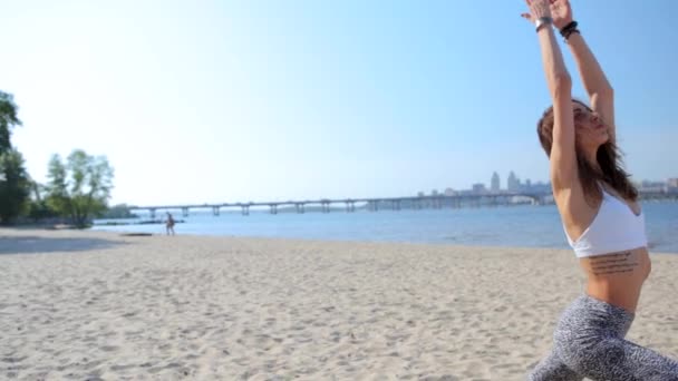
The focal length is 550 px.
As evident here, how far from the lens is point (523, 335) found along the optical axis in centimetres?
546

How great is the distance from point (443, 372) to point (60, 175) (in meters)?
69.3

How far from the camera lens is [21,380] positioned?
13.8 ft

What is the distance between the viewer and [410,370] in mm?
4348

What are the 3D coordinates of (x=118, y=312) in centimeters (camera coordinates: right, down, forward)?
(-277, 153, 689)

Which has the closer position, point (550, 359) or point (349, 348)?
point (550, 359)

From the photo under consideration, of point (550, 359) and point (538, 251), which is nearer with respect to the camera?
point (550, 359)

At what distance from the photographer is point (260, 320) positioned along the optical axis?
6.36 meters

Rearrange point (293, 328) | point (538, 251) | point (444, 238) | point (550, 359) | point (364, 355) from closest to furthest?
point (550, 359), point (364, 355), point (293, 328), point (538, 251), point (444, 238)

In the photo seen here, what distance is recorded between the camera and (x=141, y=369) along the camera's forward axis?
4465 mm

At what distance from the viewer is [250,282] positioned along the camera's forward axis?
988 cm

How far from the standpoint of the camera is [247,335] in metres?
5.57

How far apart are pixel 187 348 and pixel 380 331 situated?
196 centimetres

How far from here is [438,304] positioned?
7.35 metres

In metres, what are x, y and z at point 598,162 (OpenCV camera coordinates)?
(0.91, -0.10, 1.93)

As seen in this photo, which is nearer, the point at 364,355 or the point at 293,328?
the point at 364,355

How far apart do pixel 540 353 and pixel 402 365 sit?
1.26m

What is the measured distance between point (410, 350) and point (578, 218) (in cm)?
351

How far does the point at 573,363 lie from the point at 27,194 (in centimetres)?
6437

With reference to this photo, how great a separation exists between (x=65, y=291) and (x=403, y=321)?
561 cm

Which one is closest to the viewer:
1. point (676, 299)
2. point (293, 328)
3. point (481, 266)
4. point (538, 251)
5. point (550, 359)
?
point (550, 359)

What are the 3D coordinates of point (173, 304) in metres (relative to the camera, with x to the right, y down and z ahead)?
(-2.26, 1.56, 7.48)

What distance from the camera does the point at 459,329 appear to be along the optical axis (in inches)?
229
